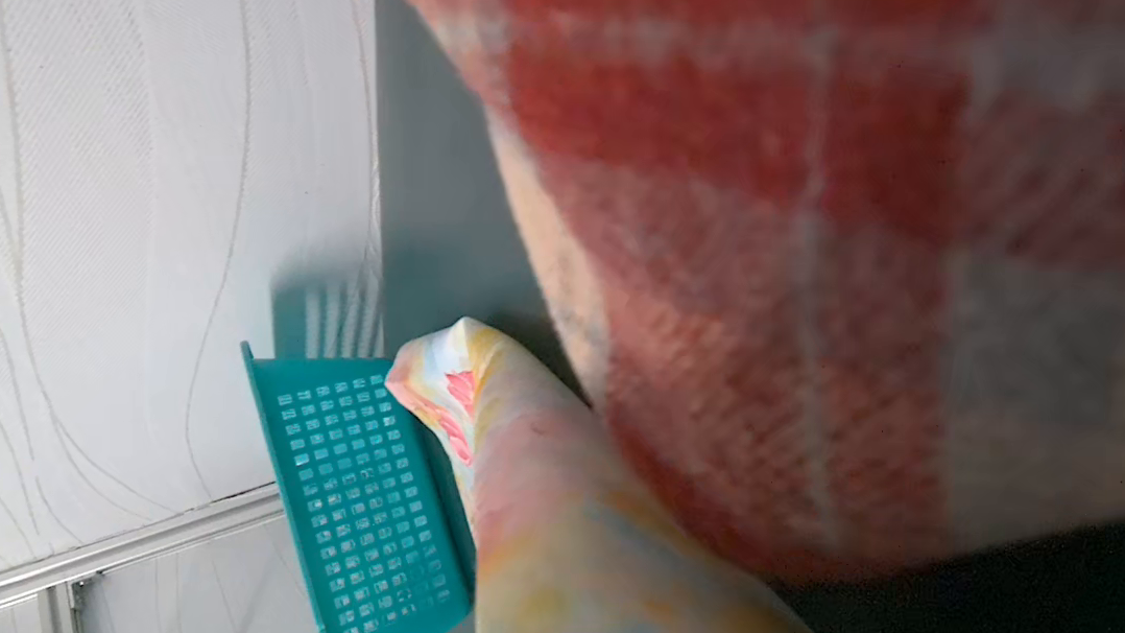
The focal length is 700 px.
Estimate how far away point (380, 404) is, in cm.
52.9
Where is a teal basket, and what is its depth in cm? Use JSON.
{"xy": [368, 521], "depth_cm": 49.7}
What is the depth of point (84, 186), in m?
0.380
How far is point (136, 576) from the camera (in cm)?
82.5
